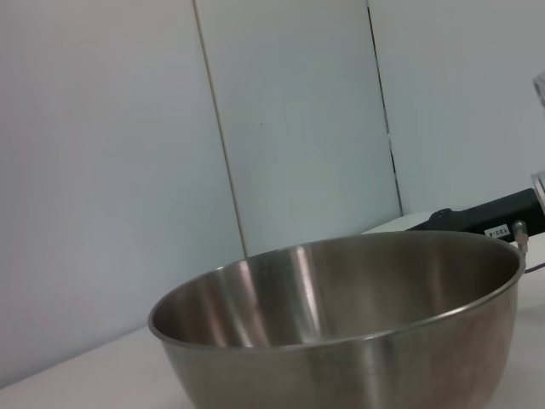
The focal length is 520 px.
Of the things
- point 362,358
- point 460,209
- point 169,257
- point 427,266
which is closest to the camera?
point 362,358

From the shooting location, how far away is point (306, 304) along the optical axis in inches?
14.95

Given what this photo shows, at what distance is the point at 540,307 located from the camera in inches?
16.72

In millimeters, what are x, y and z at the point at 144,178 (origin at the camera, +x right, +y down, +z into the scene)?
(-139, -32, 589)

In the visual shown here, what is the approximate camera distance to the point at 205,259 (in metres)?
0.646

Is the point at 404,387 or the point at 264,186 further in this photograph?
the point at 264,186

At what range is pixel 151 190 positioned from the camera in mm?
595

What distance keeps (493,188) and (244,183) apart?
1.277ft

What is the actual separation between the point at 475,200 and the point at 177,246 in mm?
481

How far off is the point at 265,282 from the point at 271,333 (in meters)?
0.036

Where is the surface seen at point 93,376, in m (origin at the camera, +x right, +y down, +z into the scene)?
(-0.158, 0.155, 0.477)

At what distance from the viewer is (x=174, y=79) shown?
24.06 inches

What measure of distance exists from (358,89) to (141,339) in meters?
0.511

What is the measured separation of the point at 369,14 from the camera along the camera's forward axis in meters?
0.848

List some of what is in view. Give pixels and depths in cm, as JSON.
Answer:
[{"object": "bowl", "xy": [341, 342], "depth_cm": 19.9}]

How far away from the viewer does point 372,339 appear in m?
0.200

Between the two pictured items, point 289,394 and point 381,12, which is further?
point 381,12

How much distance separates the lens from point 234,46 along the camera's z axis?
667 mm
